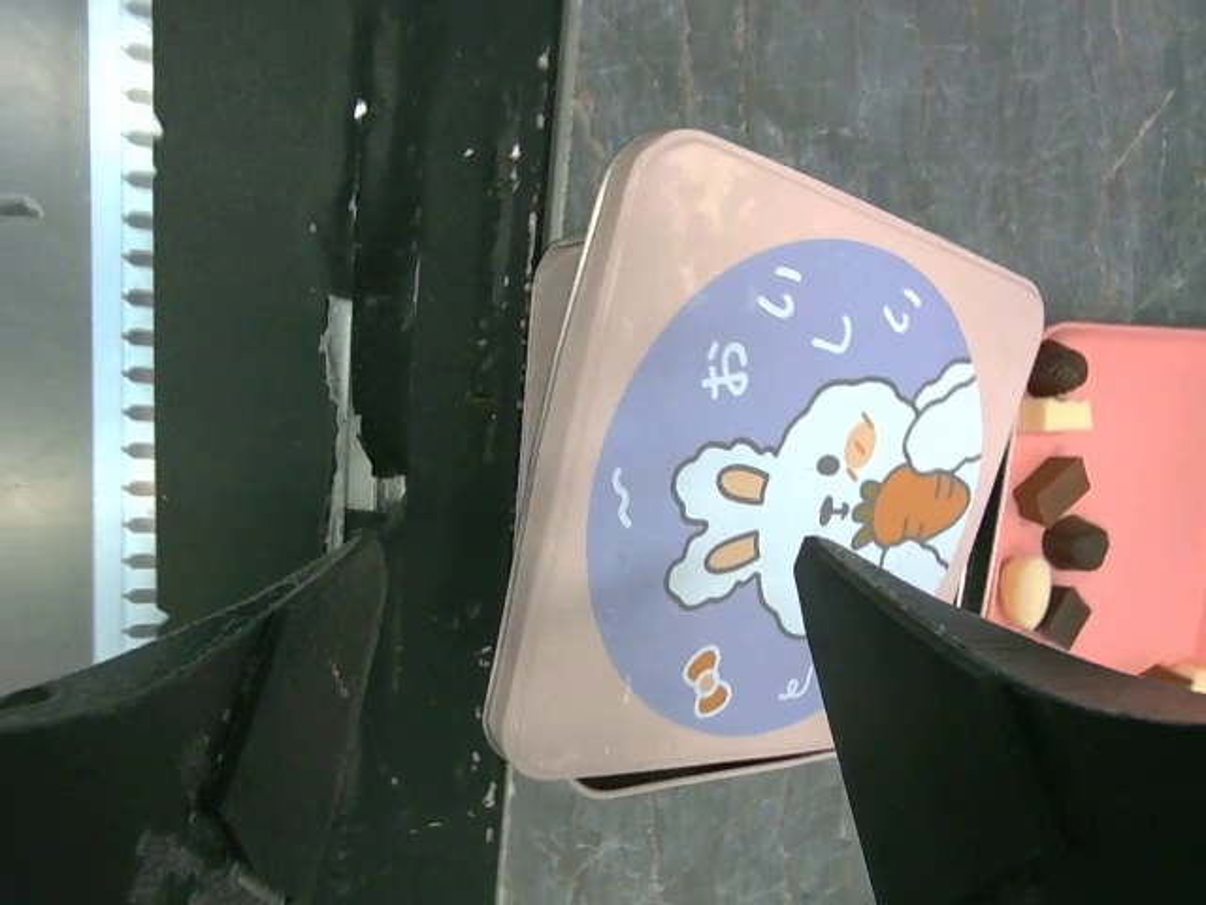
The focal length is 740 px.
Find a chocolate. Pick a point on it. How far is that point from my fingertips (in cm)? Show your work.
Where the fingertips would meet: pixel (590, 557), depth ~ 14.9 cm
Chocolate: pixel (1052, 489), depth ~ 36.3 cm
Forward = object depth - fingertip depth = 36.3 - 14.9 = 21.4 cm
Right of the fingertips ~ 22.7 cm
Down from the fingertips ~ -0.3 cm
Distance = sqrt(forward**2 + right**2 + down**2) = sqrt(21.4**2 + 22.7**2 + (-0.3)**2) = 31.2 cm
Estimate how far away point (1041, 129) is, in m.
0.34
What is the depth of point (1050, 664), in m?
0.08
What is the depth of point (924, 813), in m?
0.09
